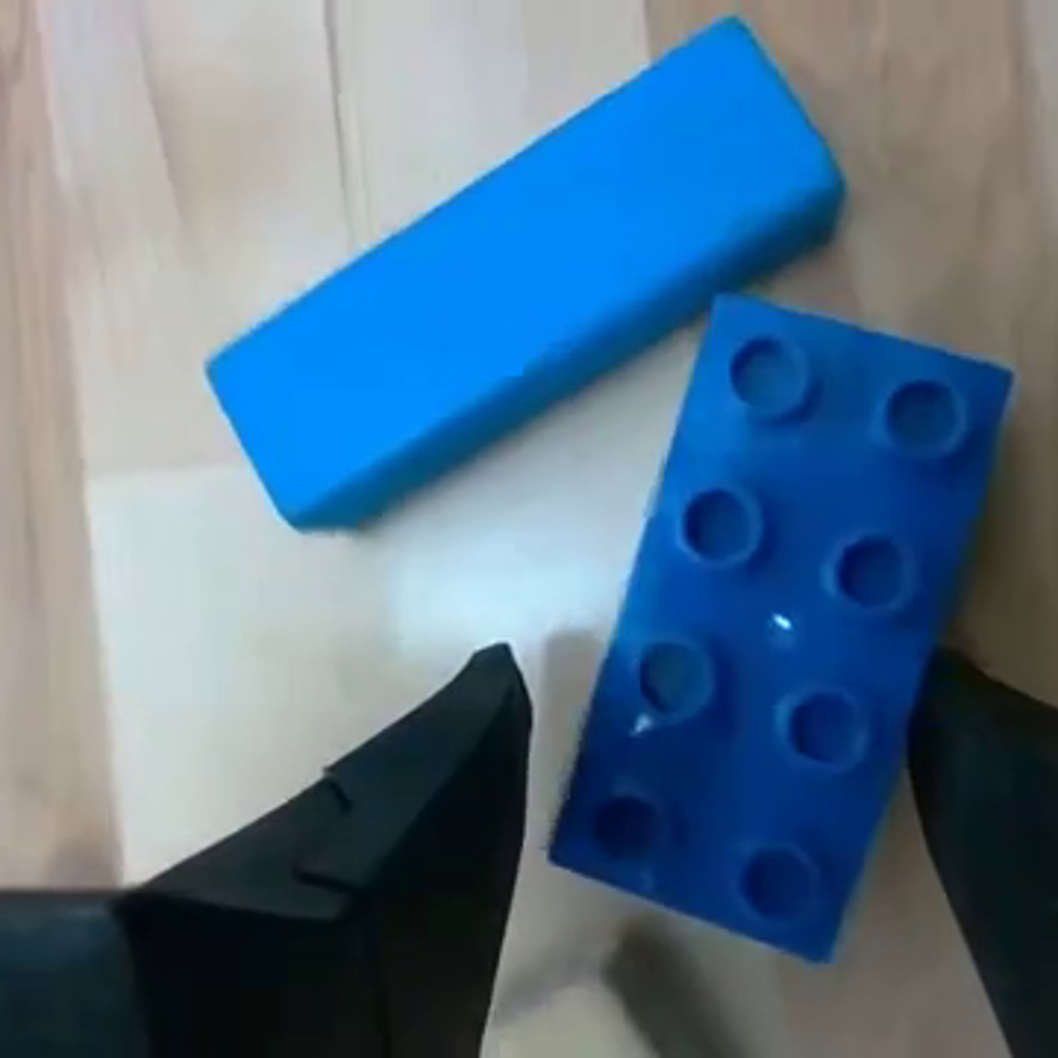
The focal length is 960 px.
Along its longest axis, the blue block @ 680,189 measures 7.5 cm.
The estimated depth of the blue block @ 680,189 from the camera is 10.7 cm.
The blue block @ 680,189 measures 2.6 cm across.
